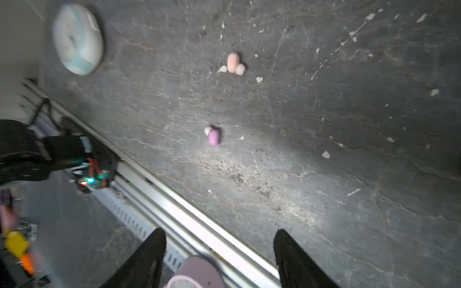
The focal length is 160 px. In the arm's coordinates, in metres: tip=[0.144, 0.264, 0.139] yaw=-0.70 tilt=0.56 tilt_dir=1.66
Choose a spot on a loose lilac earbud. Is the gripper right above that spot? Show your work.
Loose lilac earbud: at (213, 137)
Spot straight below the gripper: (259, 177)
Gap right in the picture ≈ -0.059 m
Gap up in the picture ≈ 0.050 m
Picture right, in the arm's axes = (cos(yaw), sin(yaw)) = (cos(-0.70), sin(-0.70)) = (0.765, -0.644)
Picture up, in the arm's axes = (-sin(yaw), cos(yaw)) = (0.644, 0.765)
Move = gap right · picture right + gap up · picture up = -0.059 · (0.765, -0.644) + 0.050 · (0.644, 0.765) = (-0.013, 0.076) m
New position = tip + move = (0.144, 0.264) + (-0.013, 0.076) = (0.131, 0.340) m
Distance to move = √((-0.013)² + 0.076²) = 0.077 m
Lined up (within 0.02 m)? 0.077 ≥ 0.02, so no
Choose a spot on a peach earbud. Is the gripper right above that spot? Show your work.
Peach earbud: at (233, 62)
Spot straight below the gripper: (259, 177)
Gap right in the picture ≈ -0.030 m
Gap up in the picture ≈ 0.137 m
Picture right, in the arm's axes = (cos(yaw), sin(yaw)) = (cos(-0.70), sin(-0.70)) = (0.765, -0.644)
Picture up, in the arm's axes = (-sin(yaw), cos(yaw)) = (0.644, 0.765)
Move = gap right · picture right + gap up · picture up = -0.030 · (0.765, -0.644) + 0.137 · (0.644, 0.765) = (0.065, 0.124) m
New position = tip + move = (0.144, 0.264) + (0.065, 0.124) = (0.209, 0.388) m
Distance to move = √(0.065² + 0.124²) = 0.140 m
Lined up (within 0.02 m)? 0.140 ≥ 0.02, so no
